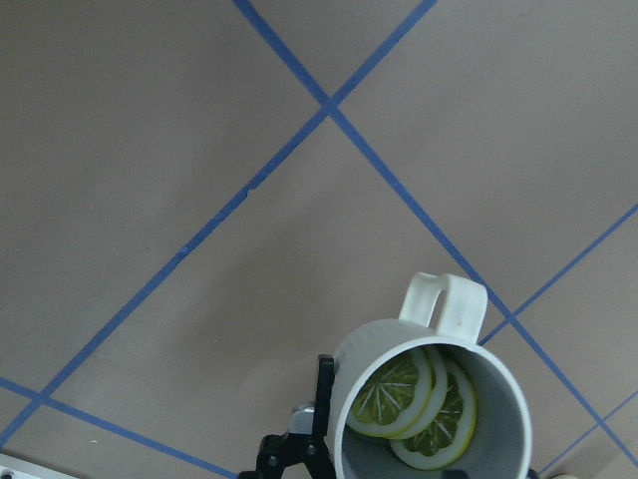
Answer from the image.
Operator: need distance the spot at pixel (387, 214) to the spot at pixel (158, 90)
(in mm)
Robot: 248 millimetres.
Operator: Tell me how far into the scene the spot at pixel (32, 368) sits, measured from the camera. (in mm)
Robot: 443 millimetres.
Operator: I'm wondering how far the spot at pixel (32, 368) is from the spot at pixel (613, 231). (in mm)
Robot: 689 millimetres.
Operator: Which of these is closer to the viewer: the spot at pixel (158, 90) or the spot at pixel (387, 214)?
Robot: The spot at pixel (158, 90).
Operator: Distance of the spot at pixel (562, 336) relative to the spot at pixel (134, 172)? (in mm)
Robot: 614 millimetres.
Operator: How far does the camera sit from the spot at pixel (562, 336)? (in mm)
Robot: 670 millimetres.
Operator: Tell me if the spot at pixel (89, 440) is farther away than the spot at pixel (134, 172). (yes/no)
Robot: Yes.
